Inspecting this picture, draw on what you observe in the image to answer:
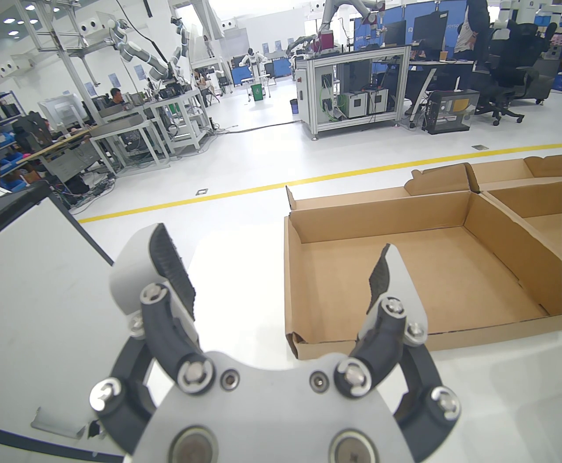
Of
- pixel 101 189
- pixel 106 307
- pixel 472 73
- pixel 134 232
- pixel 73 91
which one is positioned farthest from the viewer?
pixel 73 91

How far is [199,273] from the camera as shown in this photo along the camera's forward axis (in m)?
0.391

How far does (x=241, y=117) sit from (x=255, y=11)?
8.733 ft

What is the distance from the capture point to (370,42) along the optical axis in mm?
2693

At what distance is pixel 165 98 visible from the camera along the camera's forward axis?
3.203 meters

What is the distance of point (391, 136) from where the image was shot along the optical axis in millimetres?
2600

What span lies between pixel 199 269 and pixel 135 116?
155.30 inches

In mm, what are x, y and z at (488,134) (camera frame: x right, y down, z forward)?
(2492, -1162, 2239)

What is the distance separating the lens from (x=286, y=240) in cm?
31.6

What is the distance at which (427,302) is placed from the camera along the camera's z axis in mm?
269

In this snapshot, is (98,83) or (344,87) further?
(98,83)

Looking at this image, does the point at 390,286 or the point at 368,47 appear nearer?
the point at 390,286

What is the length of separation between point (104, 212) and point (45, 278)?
8.818 ft

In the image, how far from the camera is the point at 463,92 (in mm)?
2276

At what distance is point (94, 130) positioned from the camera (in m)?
3.097

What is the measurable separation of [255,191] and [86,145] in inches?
131.92

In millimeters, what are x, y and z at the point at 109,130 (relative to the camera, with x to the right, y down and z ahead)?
(-2533, -1600, 3077)

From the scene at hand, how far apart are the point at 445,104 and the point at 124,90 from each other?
5578 millimetres

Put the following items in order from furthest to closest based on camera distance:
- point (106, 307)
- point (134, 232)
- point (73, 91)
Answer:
point (73, 91) → point (134, 232) → point (106, 307)

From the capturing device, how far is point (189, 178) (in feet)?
9.090

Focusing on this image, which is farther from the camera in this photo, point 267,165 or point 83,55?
point 83,55

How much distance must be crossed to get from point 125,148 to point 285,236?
4875mm

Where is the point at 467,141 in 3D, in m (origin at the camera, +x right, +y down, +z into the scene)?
(2.165, -1.043, 2.204)
